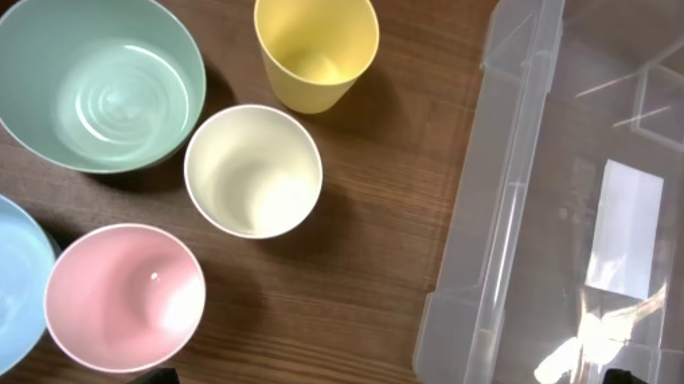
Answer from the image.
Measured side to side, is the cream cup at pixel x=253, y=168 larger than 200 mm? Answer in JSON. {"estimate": false}
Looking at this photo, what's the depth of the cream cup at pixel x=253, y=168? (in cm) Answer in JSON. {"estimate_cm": 32.6}
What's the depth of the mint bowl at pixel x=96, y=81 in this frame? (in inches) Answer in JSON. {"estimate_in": 12.0}
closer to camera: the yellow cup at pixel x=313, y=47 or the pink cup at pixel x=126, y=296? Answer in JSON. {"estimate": "pink cup"}
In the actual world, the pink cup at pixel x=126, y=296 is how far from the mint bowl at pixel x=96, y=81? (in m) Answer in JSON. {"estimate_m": 0.154}
